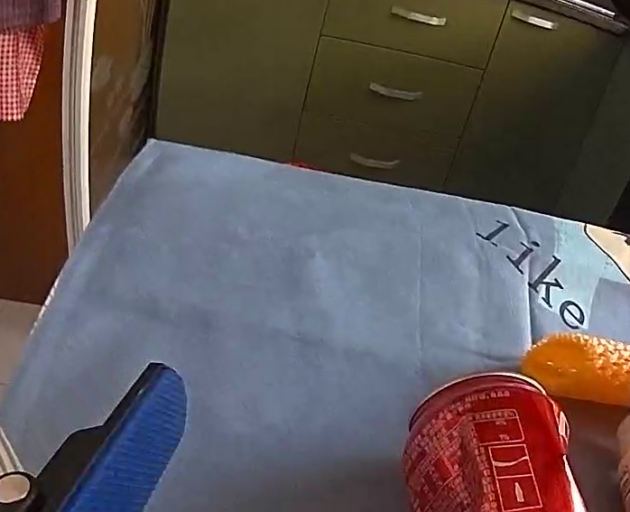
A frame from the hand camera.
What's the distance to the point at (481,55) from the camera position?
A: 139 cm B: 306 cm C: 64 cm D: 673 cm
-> A
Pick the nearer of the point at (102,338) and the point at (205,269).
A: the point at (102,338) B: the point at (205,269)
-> A
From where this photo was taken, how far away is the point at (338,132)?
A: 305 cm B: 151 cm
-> B
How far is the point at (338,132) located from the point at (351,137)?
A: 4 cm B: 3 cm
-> A
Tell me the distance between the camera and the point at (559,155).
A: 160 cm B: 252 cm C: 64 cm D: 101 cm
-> A
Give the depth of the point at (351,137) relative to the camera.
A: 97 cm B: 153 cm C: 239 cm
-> B
